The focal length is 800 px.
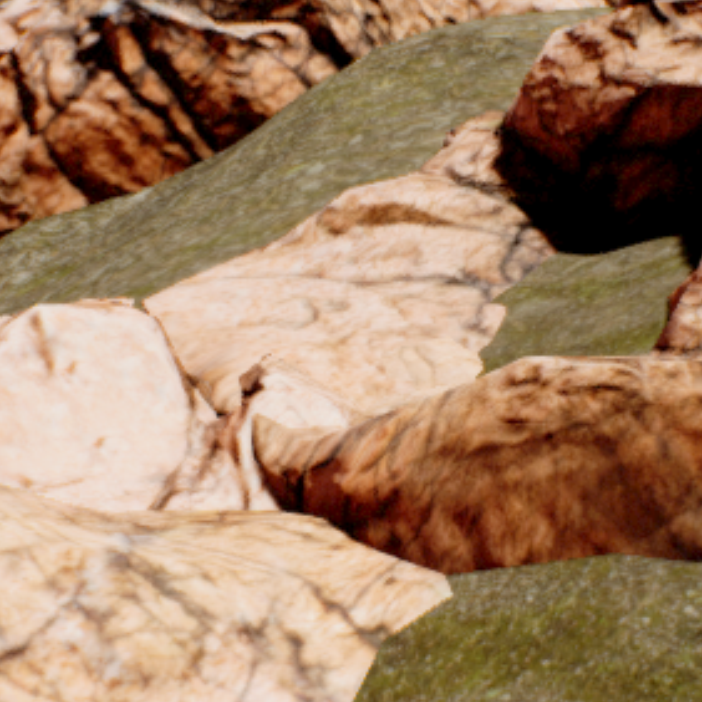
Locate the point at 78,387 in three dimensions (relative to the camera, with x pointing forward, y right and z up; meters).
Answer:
(11.46, -3.82, -0.50)

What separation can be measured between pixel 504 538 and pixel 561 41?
548 inches

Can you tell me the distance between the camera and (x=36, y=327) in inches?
460

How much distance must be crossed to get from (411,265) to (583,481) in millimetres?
10186

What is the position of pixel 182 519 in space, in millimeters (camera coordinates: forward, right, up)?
(9843, -2026, -2041)

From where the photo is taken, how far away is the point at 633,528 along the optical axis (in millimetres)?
7115

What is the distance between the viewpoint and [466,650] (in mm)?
7050

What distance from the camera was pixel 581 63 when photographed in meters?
17.2

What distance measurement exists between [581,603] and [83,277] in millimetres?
26725

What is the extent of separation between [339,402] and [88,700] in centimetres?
593

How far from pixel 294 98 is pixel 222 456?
3464 cm

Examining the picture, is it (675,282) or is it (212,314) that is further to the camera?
(212,314)

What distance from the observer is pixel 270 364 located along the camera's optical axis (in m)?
12.7

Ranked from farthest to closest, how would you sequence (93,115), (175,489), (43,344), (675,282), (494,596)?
(93,115), (675,282), (43,344), (175,489), (494,596)

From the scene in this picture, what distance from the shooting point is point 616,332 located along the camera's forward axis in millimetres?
12011

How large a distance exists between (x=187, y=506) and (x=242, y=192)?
20464 millimetres

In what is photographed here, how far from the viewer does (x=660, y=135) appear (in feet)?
51.1

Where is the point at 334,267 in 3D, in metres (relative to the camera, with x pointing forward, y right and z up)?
(17.61, -0.33, 1.85)

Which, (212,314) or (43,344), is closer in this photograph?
(43,344)

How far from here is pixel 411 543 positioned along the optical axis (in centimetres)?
869

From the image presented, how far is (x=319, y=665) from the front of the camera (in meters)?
7.47

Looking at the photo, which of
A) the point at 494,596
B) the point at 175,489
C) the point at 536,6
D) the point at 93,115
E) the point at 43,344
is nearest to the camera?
the point at 494,596

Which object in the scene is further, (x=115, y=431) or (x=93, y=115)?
(x=93, y=115)
